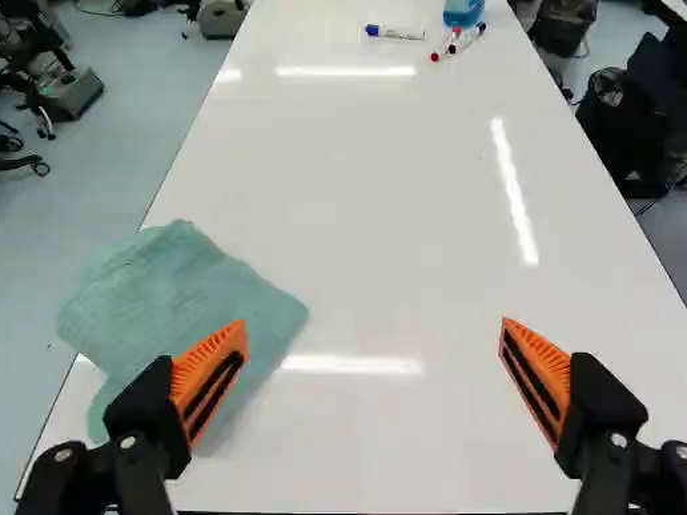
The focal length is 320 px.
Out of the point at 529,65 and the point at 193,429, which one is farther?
the point at 529,65

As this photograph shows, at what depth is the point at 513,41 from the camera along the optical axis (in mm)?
594

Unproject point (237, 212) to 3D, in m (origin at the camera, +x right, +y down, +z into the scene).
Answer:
(-0.125, -0.054, 0.391)

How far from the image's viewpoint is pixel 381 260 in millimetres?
340

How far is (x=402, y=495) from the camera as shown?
0.227 meters

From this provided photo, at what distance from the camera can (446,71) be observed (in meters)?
0.547

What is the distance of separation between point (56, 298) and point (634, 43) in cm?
366.5

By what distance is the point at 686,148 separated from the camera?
3.846 ft

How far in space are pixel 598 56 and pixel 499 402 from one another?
2748 mm

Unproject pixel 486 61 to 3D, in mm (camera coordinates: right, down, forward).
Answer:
(263, -360, 559)

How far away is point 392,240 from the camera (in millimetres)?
355

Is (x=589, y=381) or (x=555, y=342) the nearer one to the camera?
(x=589, y=381)

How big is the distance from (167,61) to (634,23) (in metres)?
3.492

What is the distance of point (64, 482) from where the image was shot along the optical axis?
0.099 metres

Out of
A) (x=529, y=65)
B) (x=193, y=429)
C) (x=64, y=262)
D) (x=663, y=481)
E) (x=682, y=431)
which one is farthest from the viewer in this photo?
(x=64, y=262)

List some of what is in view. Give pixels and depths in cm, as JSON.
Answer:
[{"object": "green towel", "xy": [185, 300], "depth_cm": 29.5}]

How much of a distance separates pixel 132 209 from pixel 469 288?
164.0 centimetres

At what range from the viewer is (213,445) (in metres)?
0.255
